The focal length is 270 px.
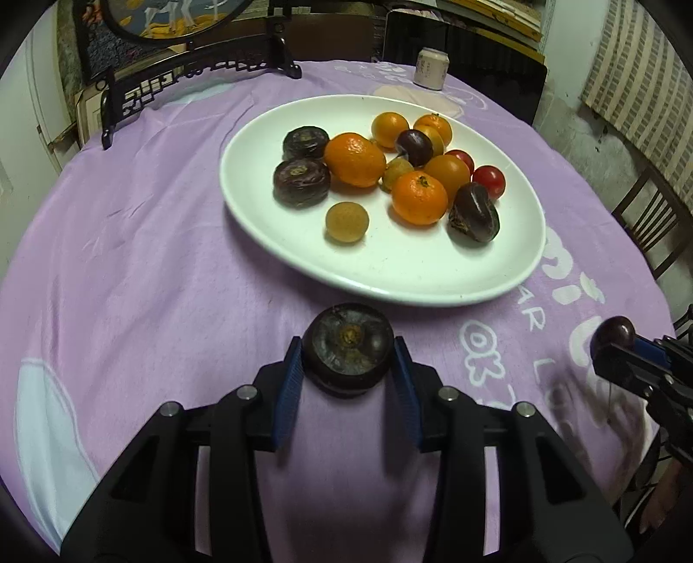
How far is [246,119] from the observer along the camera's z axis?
0.265 meters

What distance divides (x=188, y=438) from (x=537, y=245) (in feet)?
0.686

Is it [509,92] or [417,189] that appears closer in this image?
[417,189]

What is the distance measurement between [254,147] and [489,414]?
22.7cm

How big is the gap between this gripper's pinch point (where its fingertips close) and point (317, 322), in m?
0.025

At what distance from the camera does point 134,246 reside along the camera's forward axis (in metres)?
0.149

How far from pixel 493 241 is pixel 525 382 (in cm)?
10.2

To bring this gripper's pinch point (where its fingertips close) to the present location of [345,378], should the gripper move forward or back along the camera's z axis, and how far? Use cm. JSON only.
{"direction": "back", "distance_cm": 2.9}

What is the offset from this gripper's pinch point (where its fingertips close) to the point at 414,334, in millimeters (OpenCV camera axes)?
(37, -3, 6)

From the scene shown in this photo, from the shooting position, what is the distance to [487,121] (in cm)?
34.3

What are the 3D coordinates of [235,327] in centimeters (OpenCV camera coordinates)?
(-5.8, 2.7, 12.9)

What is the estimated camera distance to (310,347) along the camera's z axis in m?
0.107

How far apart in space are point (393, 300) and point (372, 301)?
31 millimetres

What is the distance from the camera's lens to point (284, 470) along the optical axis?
0.092 metres

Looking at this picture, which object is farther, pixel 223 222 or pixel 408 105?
pixel 408 105

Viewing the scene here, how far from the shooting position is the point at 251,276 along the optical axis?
149mm

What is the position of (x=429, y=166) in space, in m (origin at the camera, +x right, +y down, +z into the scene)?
(0.061, -0.080, 0.179)

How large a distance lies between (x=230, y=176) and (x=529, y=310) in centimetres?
22.0

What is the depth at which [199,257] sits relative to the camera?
150 mm

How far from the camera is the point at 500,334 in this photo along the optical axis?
0.142 m

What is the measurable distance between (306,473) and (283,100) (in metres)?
0.409

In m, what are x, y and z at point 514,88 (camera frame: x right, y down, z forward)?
(0.970, -1.078, 1.017)

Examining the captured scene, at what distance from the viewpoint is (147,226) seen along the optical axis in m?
0.159

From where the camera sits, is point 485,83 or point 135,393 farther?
point 485,83

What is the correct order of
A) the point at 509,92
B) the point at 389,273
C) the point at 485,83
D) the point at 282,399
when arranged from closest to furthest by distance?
the point at 282,399, the point at 389,273, the point at 509,92, the point at 485,83

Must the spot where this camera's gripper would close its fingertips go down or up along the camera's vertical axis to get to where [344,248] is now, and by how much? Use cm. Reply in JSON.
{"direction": "up", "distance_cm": 5.1}

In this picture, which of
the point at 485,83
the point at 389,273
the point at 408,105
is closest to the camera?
the point at 389,273
